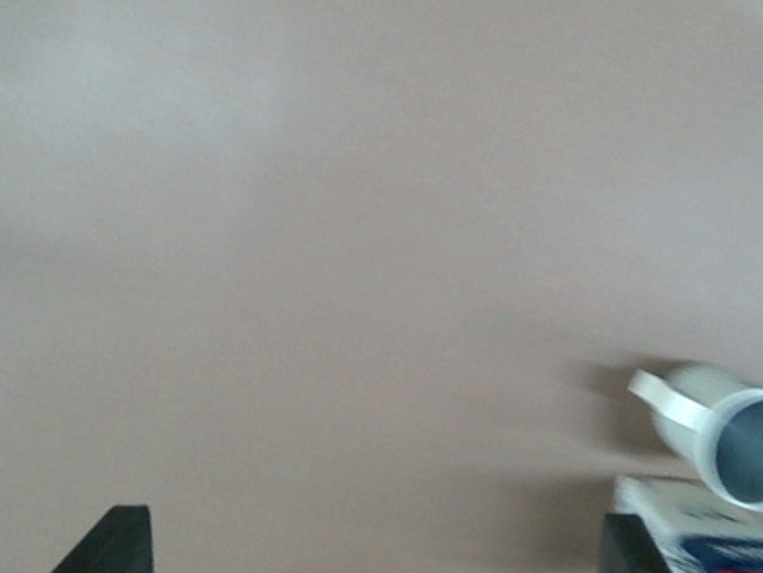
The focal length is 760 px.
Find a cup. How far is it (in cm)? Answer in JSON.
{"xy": [758, 445], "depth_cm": 57.4}
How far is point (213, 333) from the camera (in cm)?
57.6
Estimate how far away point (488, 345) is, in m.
0.59
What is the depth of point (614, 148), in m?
0.58
